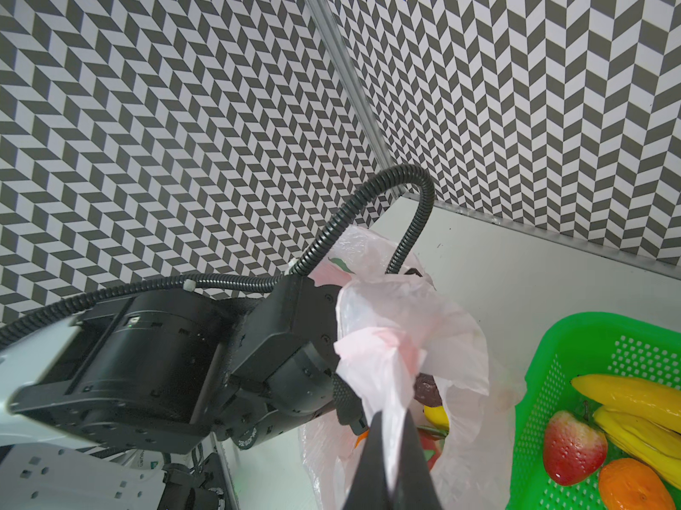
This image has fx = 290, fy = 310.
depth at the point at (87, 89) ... 52.9 cm
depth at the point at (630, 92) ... 30.3 cm
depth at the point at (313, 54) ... 67.1 cm
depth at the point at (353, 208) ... 15.7 cm
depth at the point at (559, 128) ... 39.2 cm
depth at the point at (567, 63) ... 33.7 cm
